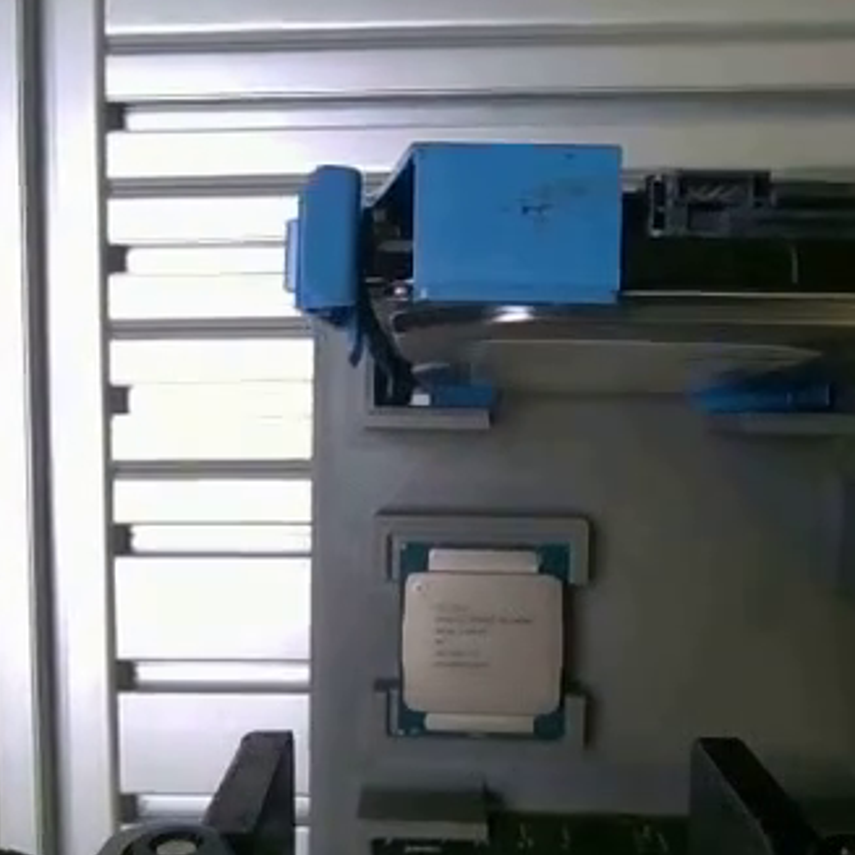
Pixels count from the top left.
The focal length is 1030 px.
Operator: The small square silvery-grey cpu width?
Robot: About 4.1 cm
